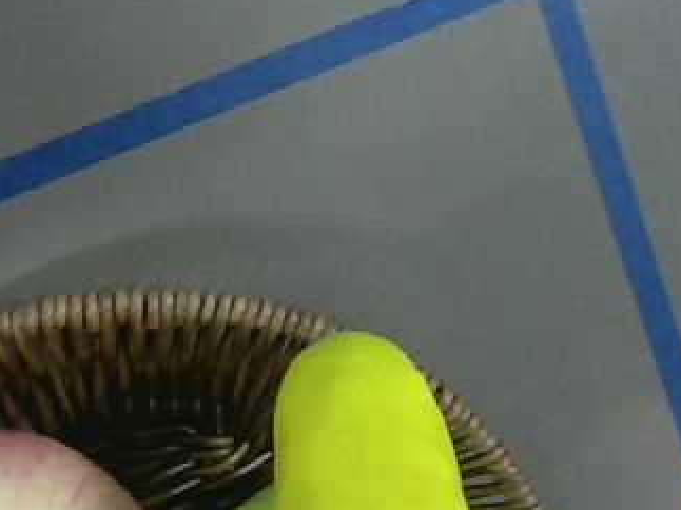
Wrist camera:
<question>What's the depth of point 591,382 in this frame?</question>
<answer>296 millimeters</answer>
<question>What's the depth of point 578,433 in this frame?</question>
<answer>298 millimeters</answer>
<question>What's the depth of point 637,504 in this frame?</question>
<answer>306 millimeters</answer>
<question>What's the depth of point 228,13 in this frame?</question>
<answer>256 millimeters</answer>
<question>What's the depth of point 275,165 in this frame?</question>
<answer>265 millimeters</answer>
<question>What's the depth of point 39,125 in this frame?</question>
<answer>250 millimeters</answer>
